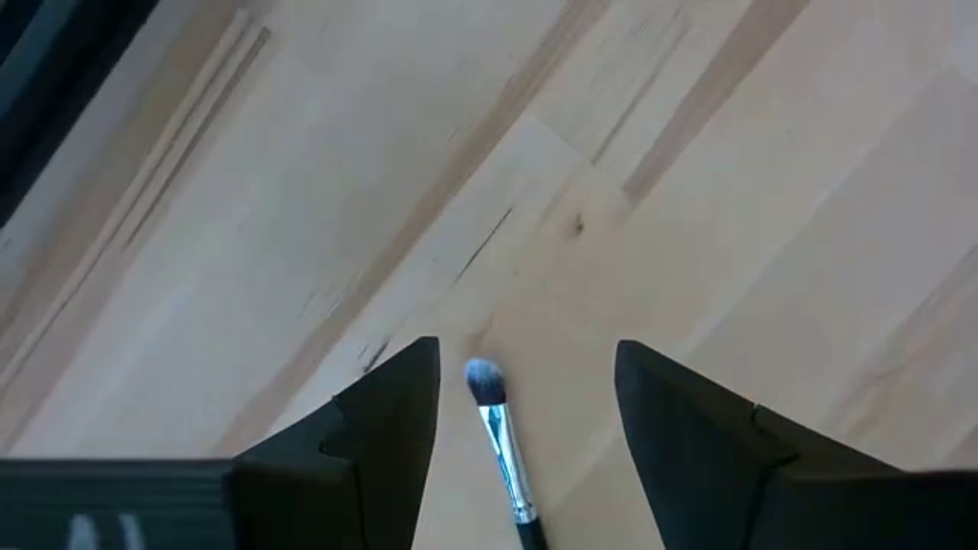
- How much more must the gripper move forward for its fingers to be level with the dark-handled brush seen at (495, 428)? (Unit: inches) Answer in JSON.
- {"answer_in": 1.1}
